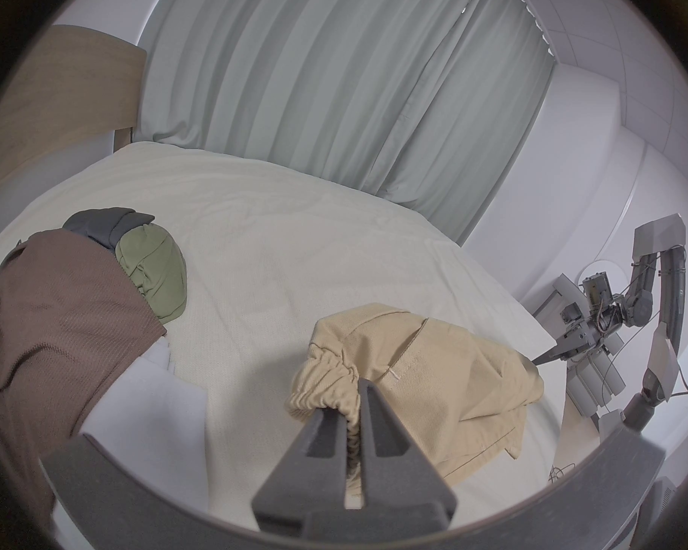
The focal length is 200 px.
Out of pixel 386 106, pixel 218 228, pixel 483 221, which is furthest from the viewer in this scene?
pixel 483 221

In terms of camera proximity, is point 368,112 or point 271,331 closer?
point 271,331

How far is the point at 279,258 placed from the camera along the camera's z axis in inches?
12.67

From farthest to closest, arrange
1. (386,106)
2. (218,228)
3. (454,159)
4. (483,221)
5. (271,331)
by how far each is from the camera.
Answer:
1. (483,221)
2. (454,159)
3. (386,106)
4. (218,228)
5. (271,331)

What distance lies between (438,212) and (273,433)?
72.54 inches

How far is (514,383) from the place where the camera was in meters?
0.18

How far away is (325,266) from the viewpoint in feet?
1.16

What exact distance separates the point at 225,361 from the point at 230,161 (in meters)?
0.88

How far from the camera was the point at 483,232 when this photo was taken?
1723mm

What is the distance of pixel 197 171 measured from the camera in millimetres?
488

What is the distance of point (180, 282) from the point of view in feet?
0.62

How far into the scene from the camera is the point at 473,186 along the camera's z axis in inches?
58.20

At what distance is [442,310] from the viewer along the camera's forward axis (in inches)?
15.40

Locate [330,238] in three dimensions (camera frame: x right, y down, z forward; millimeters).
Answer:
(-31, -86, 453)

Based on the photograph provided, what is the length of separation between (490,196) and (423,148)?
3.367 feet

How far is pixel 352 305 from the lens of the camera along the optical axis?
30.1 cm

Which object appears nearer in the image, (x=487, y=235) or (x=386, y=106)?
(x=386, y=106)

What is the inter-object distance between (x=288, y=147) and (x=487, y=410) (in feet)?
4.11

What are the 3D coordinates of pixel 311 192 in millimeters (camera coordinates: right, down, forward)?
(-126, -319, 722)

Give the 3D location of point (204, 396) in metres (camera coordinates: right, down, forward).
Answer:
(-0.118, 0.101, 0.126)

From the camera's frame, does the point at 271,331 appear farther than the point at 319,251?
No

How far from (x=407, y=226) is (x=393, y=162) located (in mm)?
554

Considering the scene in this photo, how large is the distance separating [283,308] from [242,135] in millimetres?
1044
